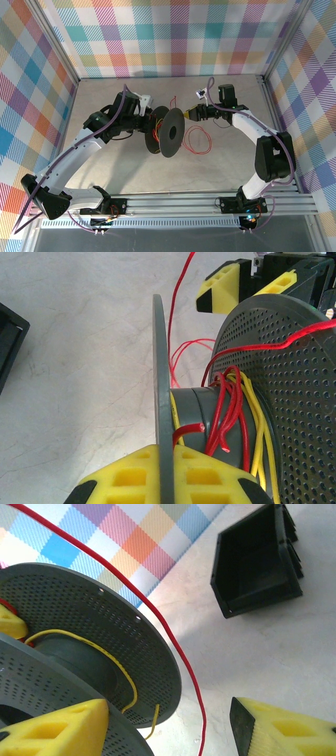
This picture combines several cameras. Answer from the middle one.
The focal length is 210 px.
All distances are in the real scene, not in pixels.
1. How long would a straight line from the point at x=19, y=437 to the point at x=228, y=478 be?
32.6 centimeters.
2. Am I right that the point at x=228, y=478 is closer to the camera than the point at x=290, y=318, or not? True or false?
True.
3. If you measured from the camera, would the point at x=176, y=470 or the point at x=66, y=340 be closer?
The point at x=176, y=470.
